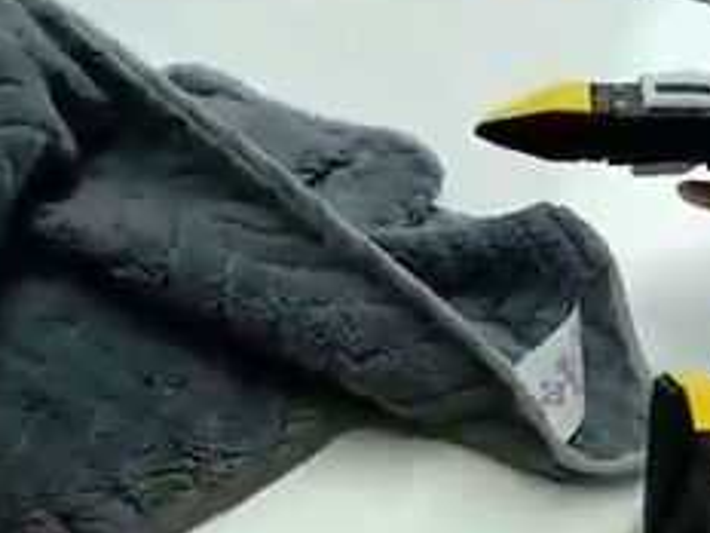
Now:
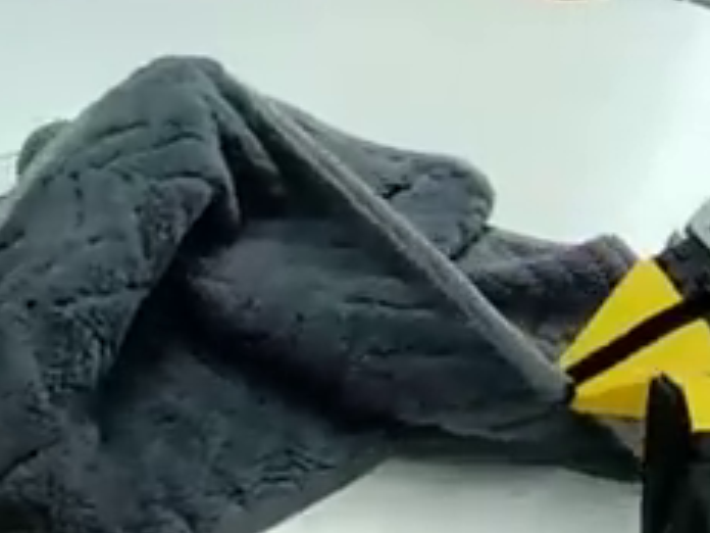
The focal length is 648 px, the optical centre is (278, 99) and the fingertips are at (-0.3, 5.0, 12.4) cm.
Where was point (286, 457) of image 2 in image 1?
[176, 447]
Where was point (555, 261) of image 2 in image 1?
[477, 232]
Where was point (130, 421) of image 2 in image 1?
out of view
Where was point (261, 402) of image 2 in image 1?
[147, 384]
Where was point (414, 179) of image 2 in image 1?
[355, 154]
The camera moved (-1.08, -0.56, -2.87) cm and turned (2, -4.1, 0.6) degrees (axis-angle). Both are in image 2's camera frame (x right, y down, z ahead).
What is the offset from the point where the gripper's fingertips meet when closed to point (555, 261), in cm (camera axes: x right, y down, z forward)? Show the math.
In image 1: (477, 232)
Lens distortion: too large to triangulate
Estimated depth ~ 23.3 cm
Right of the camera ~ 10.9 cm
Down from the camera ~ 6.4 cm
Offset = (right, down, depth) - fingertips = (10.9, 6.4, 23.3) - (-0.3, 5.0, 12.4) = (11.2, 1.4, 10.9) cm
Between the fingers? no
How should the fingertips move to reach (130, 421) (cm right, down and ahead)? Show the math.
In image 1: out of view, so can't triangulate
Estimated depth ~ 16.5 cm
Right of the camera ~ -4.2 cm
Down from the camera ~ 9.1 cm
Offset = (right, down, depth) - fingertips = (-4.2, 9.1, 16.5) - (-0.3, 5.0, 12.4) = (-3.9, 4.1, 4.1) cm
Between the fingers? no
